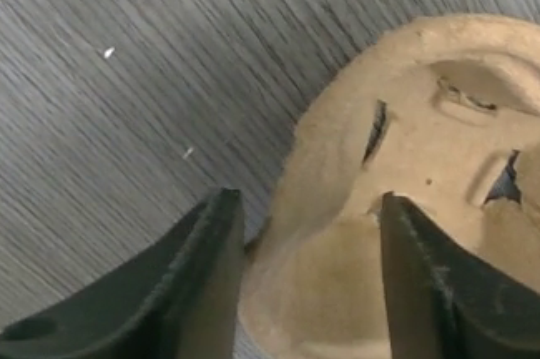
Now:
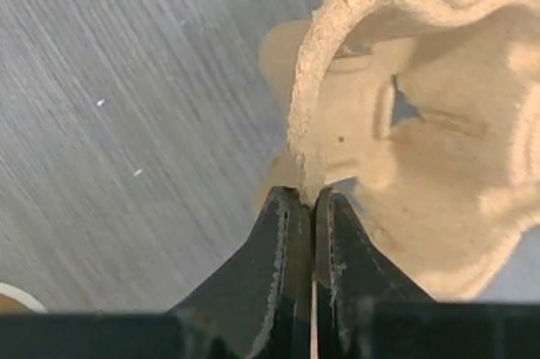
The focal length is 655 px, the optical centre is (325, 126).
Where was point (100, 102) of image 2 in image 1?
[108, 51]
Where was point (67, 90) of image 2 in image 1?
[48, 39]
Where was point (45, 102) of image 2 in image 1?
[16, 63]
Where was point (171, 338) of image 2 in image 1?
on the gripper
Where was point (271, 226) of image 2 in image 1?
on the gripper
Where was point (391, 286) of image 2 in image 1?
on the gripper
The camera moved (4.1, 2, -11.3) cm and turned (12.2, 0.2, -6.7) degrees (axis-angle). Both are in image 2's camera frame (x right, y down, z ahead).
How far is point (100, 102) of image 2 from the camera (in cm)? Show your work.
Match in image 1: (108, 51)
Lens distortion: small
Without the rotation = (108, 51) rotated by (-12.2, -0.2, 6.7) degrees = (109, 166)
Disparity in y = 166 - 102 = 64 px
Pixels from centre = 166 - 126 = 40 px
Depth = (focal length * move down - pixels from centre * move ahead) / disparity = (655 * 2 - 40 * (-11.3)) / 64 = (1310 - (-452)) / 64 = 1762 / 64 = 27.5 cm
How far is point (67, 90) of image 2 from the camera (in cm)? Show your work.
Match in image 1: (48, 39)
Lens distortion: small
Without the rotation = (48, 39) rotated by (-12.2, -0.2, 6.7) degrees = (52, 147)
Disparity in y = 147 - 90 = 57 px
Pixels from centre = 147 - 126 = 21 px
Depth = (focal length * move down - pixels from centre * move ahead) / disparity = (655 * 2 - 21 * (-11.3)) / 57 = (1310 - (-237.3)) / 57 = 1547.3 / 57 = 27.1 cm
